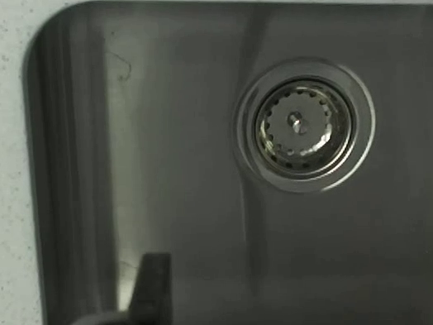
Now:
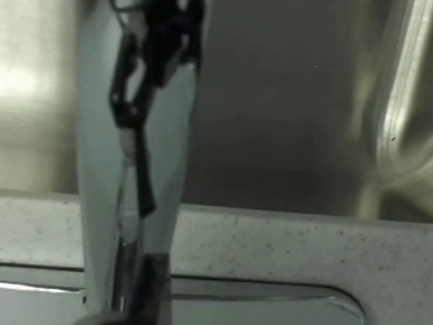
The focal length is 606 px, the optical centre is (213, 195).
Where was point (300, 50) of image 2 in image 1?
[413, 241]
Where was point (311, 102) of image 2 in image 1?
[425, 278]
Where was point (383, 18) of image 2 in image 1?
out of view
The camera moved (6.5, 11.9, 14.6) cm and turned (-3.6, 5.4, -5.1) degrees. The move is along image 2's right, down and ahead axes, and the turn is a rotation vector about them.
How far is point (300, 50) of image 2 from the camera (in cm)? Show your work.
Same point in image 1: (413, 241)
Lens distortion: small
Corrected for the turn = (413, 241) rotated by (3.6, -5.4, 5.1) degrees = (348, 217)
Disparity in y = 217 − 50 = 167 px
Pixels from centre = 217 − 195 = 22 px
Depth = (focal length × move down − pixels from centre × move ahead) ÷ disparity = (606 × 11.9 − 22 × 14.6) ÷ 167 = (7211.4 − 321.2) ÷ 167 = 6890.2 ÷ 167 = 41.3 cm
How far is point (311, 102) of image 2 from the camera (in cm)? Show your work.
Same point in image 1: (425, 278)
Lens distortion: small
Corrected for the turn = (425, 278) rotated by (3.6, -5.4, 5.1) degrees = (355, 253)
Disparity in y = 253 − 102 = 151 px
Pixels from centre = 253 − 195 = 58 px
Depth = (focal length × move down − pixels from centre × move ahead) ÷ disparity = (606 × 11.9 − 58 × 14.6) ÷ 151 = (7211.4 − 846.8) ÷ 151 = 6364.6 ÷ 151 = 42.1 cm
